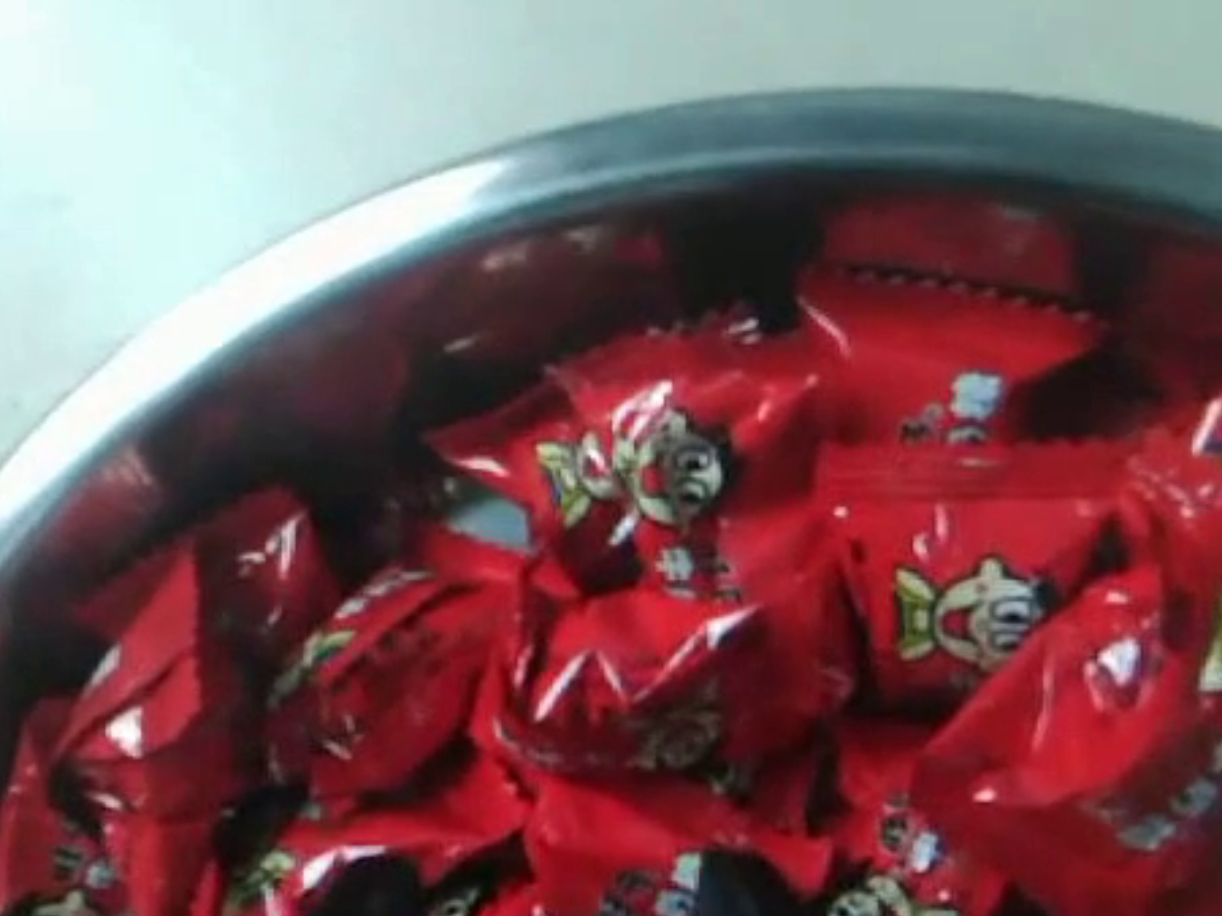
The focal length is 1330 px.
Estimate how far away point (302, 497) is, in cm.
15.8
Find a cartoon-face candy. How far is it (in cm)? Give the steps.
Pixel: (982, 616)
Edge pixels: (901, 618), (1048, 610)
Size in the image = sqrt((1048 - 901)^2 + (618 - 610)^2) = 147 px
Real size ≈ 1.4 cm
Depth = focal length * real size / size in the image = 1330 * 1.4 / 147 = 12.7 cm
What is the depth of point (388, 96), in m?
0.171
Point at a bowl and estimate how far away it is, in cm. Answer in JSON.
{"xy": [391, 318], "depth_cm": 14.1}
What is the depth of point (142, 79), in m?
0.181
